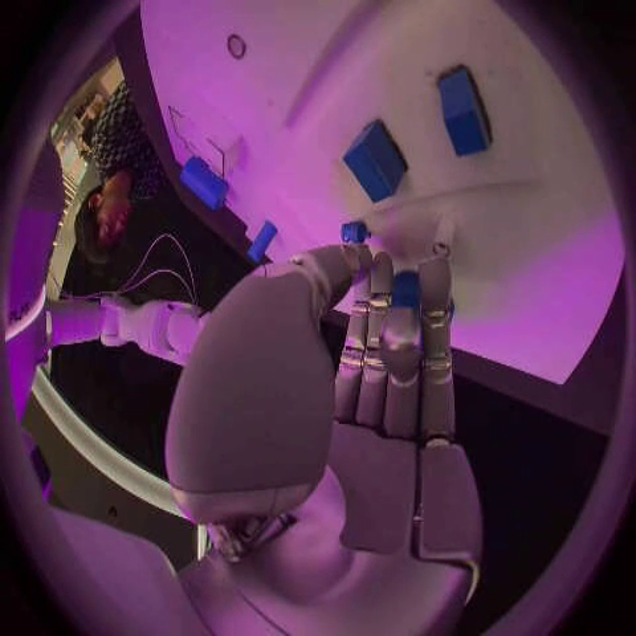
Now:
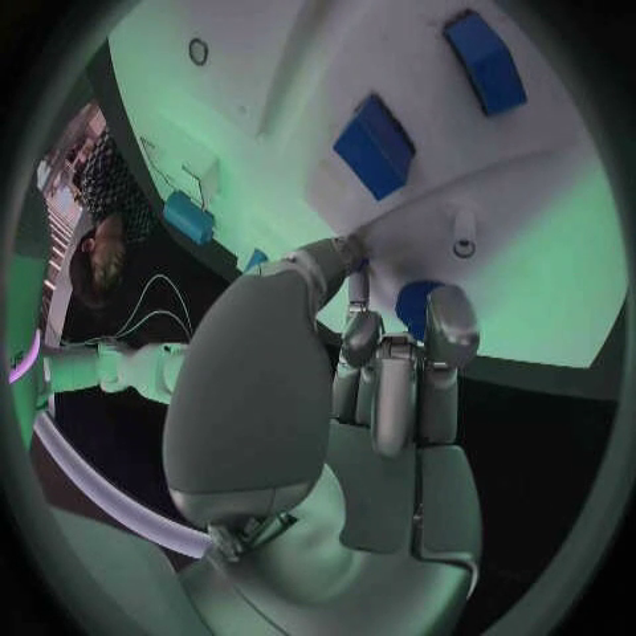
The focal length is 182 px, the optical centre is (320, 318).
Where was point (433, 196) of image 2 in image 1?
[422, 204]
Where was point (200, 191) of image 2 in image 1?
[222, 163]
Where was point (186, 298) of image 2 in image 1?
[191, 259]
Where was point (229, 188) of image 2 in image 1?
[249, 164]
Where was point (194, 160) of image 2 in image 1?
[219, 136]
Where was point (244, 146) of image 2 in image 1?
[268, 132]
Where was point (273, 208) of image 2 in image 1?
[288, 188]
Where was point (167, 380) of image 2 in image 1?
[170, 338]
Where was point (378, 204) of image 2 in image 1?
[374, 205]
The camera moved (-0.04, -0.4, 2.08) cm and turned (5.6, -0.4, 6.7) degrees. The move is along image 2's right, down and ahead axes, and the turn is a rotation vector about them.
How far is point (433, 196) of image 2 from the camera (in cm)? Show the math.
Match in image 1: (422, 204)
Lens distortion: too large to triangulate
Depth ≈ 6.1 cm
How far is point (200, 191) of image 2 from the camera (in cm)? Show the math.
Match in image 1: (222, 163)
Lens distortion: too large to triangulate
Depth ≈ 10.9 cm
